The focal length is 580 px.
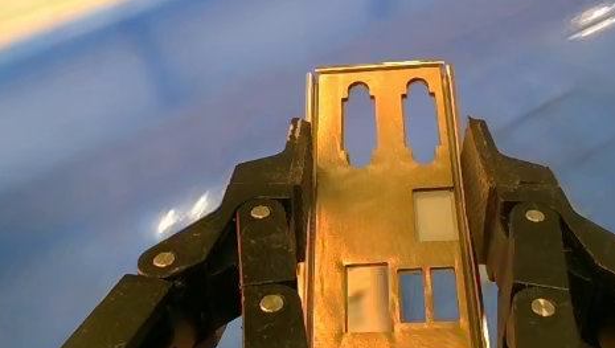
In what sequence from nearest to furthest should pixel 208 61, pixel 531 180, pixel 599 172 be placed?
pixel 531 180
pixel 599 172
pixel 208 61

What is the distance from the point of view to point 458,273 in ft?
0.48

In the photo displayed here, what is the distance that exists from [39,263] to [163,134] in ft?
0.29

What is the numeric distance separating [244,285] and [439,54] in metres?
0.26

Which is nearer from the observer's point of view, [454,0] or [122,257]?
[122,257]

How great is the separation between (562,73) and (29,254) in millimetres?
289

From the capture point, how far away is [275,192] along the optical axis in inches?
5.18

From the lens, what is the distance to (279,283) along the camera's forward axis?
100 millimetres

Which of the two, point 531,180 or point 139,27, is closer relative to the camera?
point 531,180

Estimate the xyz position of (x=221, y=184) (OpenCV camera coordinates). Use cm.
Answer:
(-4.2, 0.5, 29.5)

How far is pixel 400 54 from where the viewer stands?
0.33 meters

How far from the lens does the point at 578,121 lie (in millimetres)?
284

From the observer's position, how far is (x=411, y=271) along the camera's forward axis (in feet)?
0.48

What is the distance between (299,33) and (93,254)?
159 mm

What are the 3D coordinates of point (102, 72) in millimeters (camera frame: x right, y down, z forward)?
(-101, -51, 294)

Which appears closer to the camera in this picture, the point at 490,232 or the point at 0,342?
the point at 490,232

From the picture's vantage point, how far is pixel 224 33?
31.0 cm

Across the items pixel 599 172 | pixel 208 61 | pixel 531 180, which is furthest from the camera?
pixel 208 61

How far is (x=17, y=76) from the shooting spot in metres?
0.28

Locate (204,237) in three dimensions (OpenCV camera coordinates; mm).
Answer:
(-20, 12, 118)

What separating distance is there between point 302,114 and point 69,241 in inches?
5.16

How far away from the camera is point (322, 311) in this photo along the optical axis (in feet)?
0.48

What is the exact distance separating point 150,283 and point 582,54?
0.29 metres
